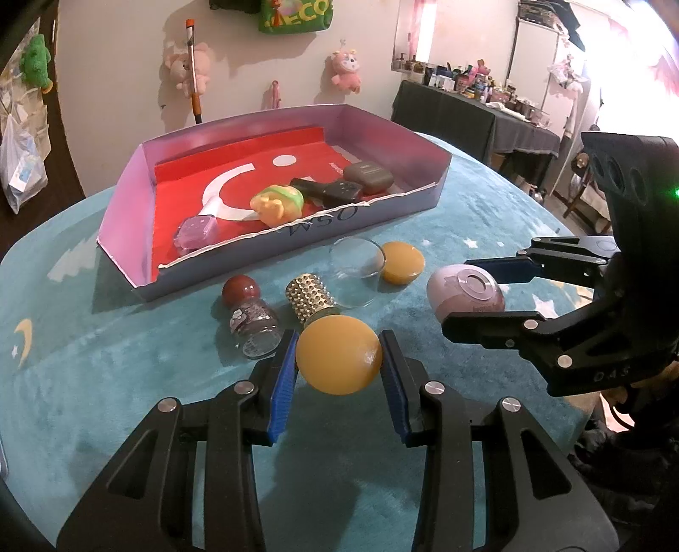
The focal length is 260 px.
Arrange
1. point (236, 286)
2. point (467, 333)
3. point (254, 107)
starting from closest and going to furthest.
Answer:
point (467, 333) → point (236, 286) → point (254, 107)

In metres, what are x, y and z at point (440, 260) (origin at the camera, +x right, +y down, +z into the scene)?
(0.092, -0.009, 0.220)

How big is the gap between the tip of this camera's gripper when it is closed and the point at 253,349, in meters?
0.05

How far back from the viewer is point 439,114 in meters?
1.11

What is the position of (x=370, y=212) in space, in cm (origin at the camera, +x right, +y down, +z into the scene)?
(2.9, -5.0, 21.9)

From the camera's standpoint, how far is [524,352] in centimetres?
9.5

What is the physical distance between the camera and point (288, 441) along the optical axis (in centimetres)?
11.7

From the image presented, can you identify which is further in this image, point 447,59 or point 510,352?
point 447,59

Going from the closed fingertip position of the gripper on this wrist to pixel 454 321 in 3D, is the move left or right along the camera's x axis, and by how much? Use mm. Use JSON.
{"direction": "right", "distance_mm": 61}

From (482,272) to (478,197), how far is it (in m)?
0.22

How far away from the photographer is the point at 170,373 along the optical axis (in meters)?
0.13

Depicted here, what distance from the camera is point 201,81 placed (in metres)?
0.75

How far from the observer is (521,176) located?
1.62 metres

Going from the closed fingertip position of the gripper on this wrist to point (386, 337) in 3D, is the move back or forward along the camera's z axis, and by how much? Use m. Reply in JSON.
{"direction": "back", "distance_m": 0.021}

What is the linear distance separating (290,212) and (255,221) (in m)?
0.04

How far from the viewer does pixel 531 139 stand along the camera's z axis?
3.615 feet

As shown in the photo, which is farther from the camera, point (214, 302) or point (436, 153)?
point (436, 153)

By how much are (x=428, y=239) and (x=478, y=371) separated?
0.437 ft

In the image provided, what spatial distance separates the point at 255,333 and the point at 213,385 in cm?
4.5

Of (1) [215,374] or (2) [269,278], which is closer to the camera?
(1) [215,374]

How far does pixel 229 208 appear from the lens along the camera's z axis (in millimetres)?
250

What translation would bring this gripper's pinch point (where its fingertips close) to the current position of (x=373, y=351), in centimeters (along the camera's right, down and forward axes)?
(1.6, -0.1, -2.4)

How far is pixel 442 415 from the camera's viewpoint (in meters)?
0.06

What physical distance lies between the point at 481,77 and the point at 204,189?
197.4 centimetres

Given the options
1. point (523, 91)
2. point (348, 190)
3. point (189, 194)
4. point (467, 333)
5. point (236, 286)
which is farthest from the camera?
point (523, 91)

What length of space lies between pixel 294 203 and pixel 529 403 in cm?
24.3

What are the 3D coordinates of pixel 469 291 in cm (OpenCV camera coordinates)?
(7.5, 1.2, 13.4)
